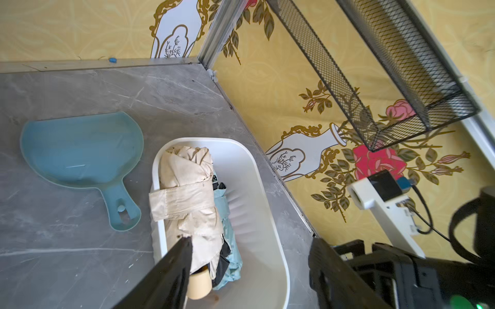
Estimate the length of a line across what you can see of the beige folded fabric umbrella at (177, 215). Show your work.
Actual span ~ 6.8 cm
Edge pixels: (153, 219), (216, 209)
Apparent span = sqrt((216 - 153)**2 + (219 - 209)**2) = 64 px
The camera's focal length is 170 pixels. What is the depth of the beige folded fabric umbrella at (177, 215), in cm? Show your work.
Distance = focal length * actual span / apparent span = 170 * 6.8 / 64 = 18.1 cm
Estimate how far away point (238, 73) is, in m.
0.547
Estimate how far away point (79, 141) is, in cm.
27.5
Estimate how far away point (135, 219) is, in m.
0.257
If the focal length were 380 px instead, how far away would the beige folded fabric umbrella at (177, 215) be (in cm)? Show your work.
Distance = focal length * actual span / apparent span = 380 * 6.8 / 64 = 40.4 cm
